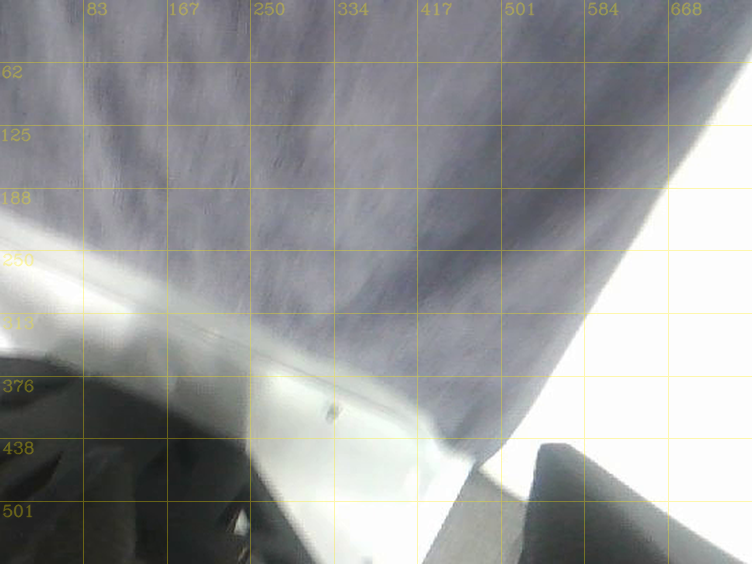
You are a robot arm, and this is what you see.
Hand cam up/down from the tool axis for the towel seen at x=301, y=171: Up
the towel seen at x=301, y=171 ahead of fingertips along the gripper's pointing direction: 9.6 cm
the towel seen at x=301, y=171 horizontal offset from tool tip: 0.5 cm left
